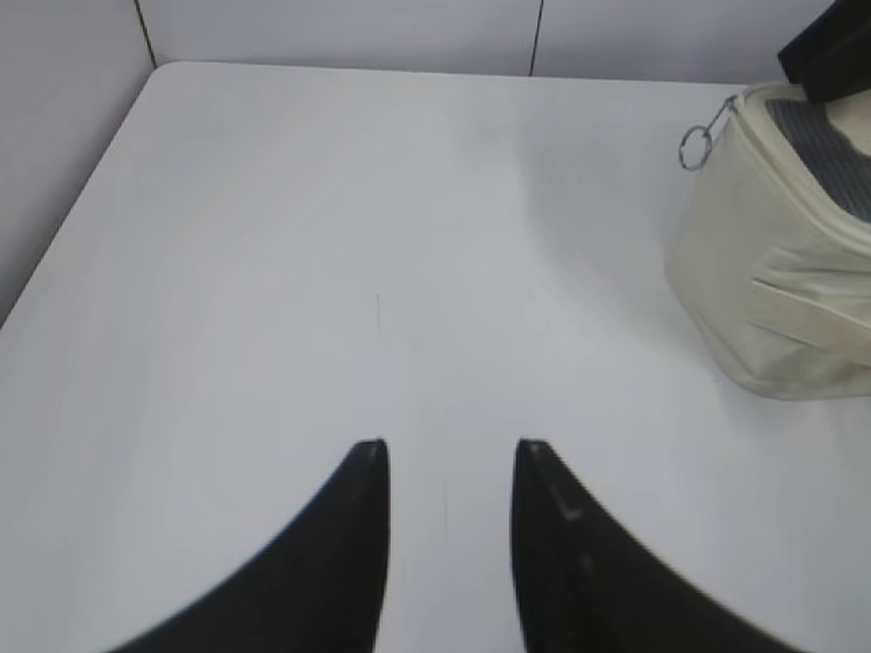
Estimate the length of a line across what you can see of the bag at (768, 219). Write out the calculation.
Actual span ≈ 18.8 cm
Endpoints: (768, 86), (768, 395)
Span in the image = 395 - 86 = 309 px
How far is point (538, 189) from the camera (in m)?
0.556
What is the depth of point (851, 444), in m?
0.403
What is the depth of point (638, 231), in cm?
52.5
